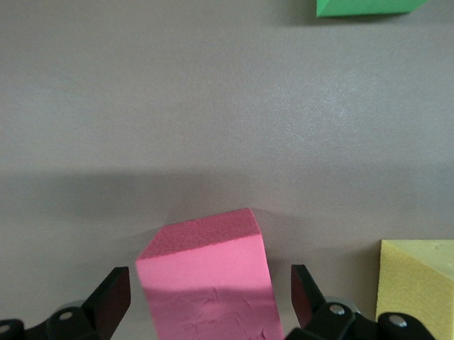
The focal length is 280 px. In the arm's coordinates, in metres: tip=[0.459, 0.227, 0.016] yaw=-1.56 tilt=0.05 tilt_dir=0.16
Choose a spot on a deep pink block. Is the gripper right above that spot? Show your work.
Deep pink block: pixel (206, 284)
Going straight down, the gripper lands at: (210, 270)
Error right in the picture ≈ 0.001 m
Error up in the picture ≈ 0.010 m, ignoring height (the point only appears below the landing spot because of the viewpoint)
Picture right, in the arm's axes = (cos(yaw), sin(yaw)) = (cos(-1.56), sin(-1.56)) = (0.011, -1.000)
Picture up, in the arm's axes = (-sin(yaw), cos(yaw)) = (1.000, 0.011)
Move = error right × picture right + error up × picture up = 0.001 × (0.011, -1.000) + 0.010 × (1.000, 0.011) = (0.010, -0.001) m
Goal = tip + move = (0.459, 0.227) + (0.010, -0.001) = (0.469, 0.226) m
Distance to move = √(0.010² + (-0.001)²) = 0.010 m
Lined up (within 0.02 m)? 0.010 < 0.02, so yes
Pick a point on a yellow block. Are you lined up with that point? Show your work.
Yellow block: pixel (415, 284)
Going straight down, the gripper lands at: (210, 270)
Error right in the picture ≈ 0.117 m
Error up in the picture ≈ -0.006 m
Picture right, in the arm's axes = (cos(yaw), sin(yaw)) = (cos(-1.56), sin(-1.56)) = (0.011, -1.000)
Picture up, in the arm's axes = (-sin(yaw), cos(yaw)) = (1.000, 0.011)
Move = error right × picture right + error up × picture up = 0.117 × (0.011, -1.000) + (-0.006) × (1.000, 0.011) = (-0.005, -0.117) m
Goal = tip + move = (0.459, 0.227) + (-0.005, -0.117) = (0.454, 0.110) m
Distance to move = √((-0.005)² + (-0.117)²) = 0.117 m
Lined up (within 0.02 m)? 0.117 ≥ 0.02, so no
